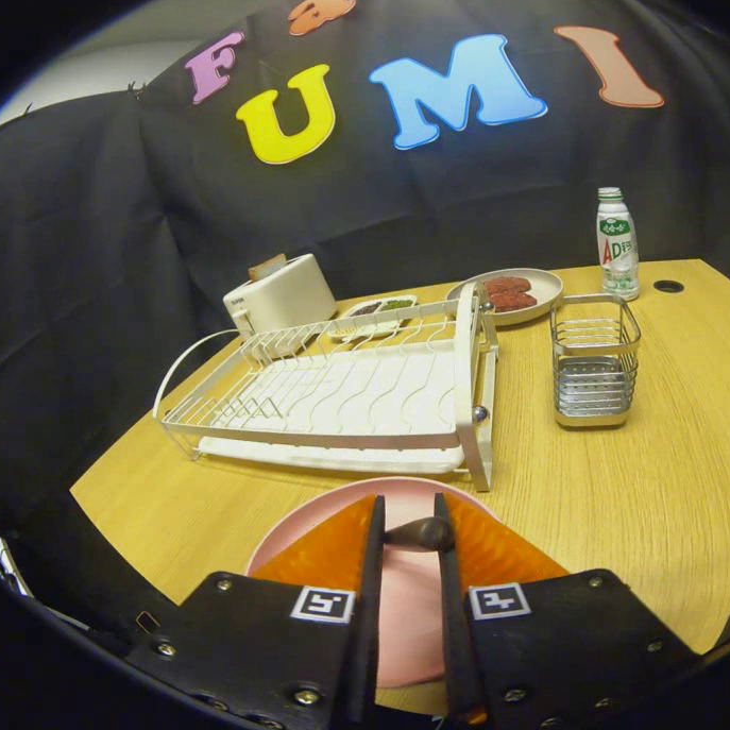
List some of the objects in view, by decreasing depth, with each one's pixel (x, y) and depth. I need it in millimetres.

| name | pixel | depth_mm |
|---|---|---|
| white toaster | [298, 293] | 651 |
| white round plate | [546, 287] | 568 |
| brown meat | [504, 301] | 542 |
| white green bottle | [617, 254] | 424 |
| white dish rack | [409, 390] | 405 |
| metal wire basket | [596, 338] | 402 |

